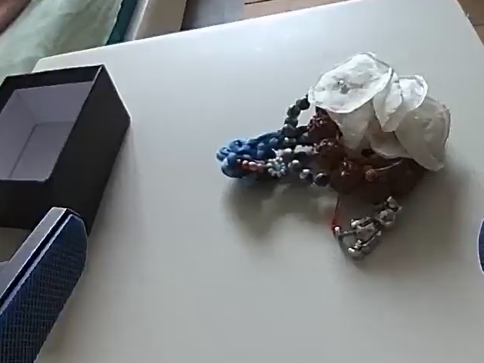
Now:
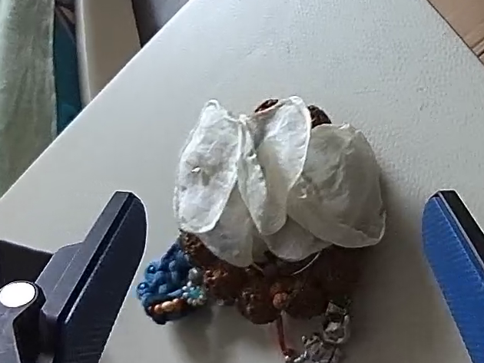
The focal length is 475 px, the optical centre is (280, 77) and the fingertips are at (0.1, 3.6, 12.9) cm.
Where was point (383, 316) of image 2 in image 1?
[417, 220]
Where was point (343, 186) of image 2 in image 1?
[430, 130]
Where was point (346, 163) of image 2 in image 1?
[435, 121]
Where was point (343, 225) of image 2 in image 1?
[425, 149]
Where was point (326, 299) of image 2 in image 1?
[388, 193]
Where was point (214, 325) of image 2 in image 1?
[273, 199]
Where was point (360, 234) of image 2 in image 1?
[433, 159]
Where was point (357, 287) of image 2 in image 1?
[410, 193]
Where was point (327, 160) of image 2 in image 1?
[424, 114]
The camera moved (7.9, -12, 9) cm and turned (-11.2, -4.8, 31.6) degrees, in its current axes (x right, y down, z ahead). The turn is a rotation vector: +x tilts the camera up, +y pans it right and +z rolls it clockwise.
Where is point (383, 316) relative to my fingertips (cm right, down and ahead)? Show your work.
Same point in image 1: (417, 220)
Lens distortion: too large to triangulate
Estimated depth: about 16.9 cm
Right of the camera: about 4.1 cm
Down from the camera: about 9.5 cm
Offset = (right, down, depth) - fingertips = (4.1, 9.5, 16.9) - (0.1, 3.6, 12.9) = (4.0, 5.9, 4.0) cm
Is that point where the fingertips would close? no
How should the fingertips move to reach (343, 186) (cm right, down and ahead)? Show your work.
Same point in image 1: (430, 130)
Lens distortion: small
Corrected for the turn = (430, 130) rotated by (11.2, 4.8, -31.6) degrees = (456, -60)
Shift in y = -60 - 186 = -246 px
Pixels from centre = -60 - 77 = -137 px
Depth = (focal length * move down - pixels from centre * move ahead) / shift = (475 * (-12) - (-137) * 9) / (-246) = (-5700 - (-1233)) / (-246) = -4467 / (-246) = 18.2 cm
Right of the camera: about 2.5 cm
Down from the camera: about 4.3 cm
Offset = (right, down, depth) - fingertips = (2.5, 4.3, 18.2) - (0.1, 3.6, 12.9) = (2.4, 0.7, 5.3) cm
Is that point where the fingertips would close? no
